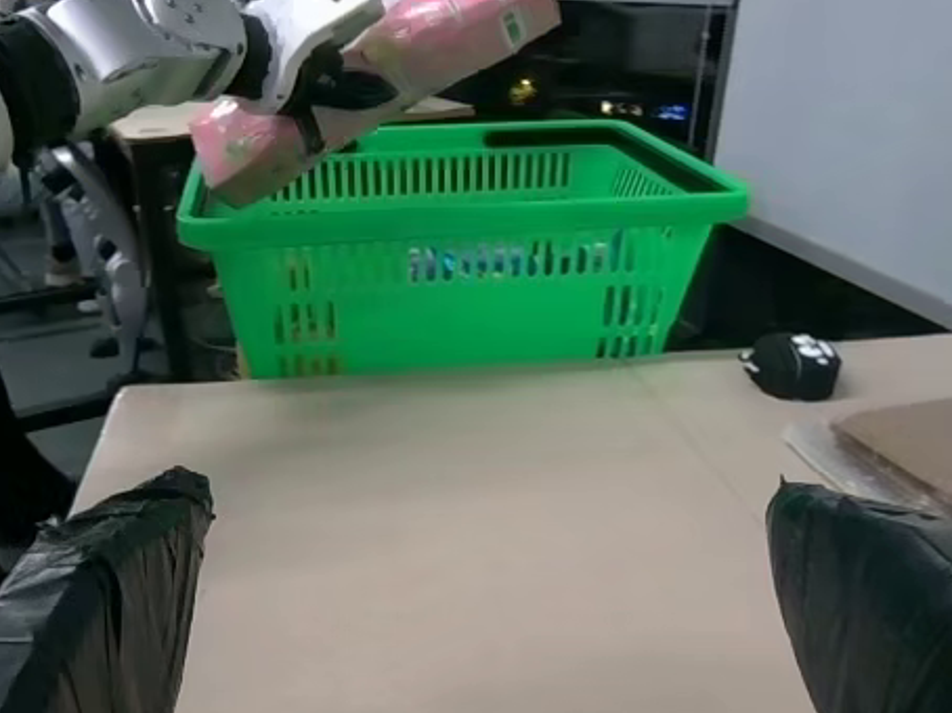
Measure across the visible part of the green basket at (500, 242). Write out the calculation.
Physical size ≈ 34.2 cm
Opposite edges: (214, 260), (706, 230)
Apparent size = √((706 - 214)² + (260 - 230)²) = 493 px
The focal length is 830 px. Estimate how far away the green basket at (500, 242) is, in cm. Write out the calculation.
Depth = focal length × physical size / apparent size = 830 × 34.2 / 493 = 57.6 cm
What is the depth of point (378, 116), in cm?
53.7
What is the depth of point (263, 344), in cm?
59.4
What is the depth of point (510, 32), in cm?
52.9
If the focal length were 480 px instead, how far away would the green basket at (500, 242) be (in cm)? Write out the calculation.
Depth = focal length × physical size / apparent size = 480 × 34.2 / 493 = 33.3 cm
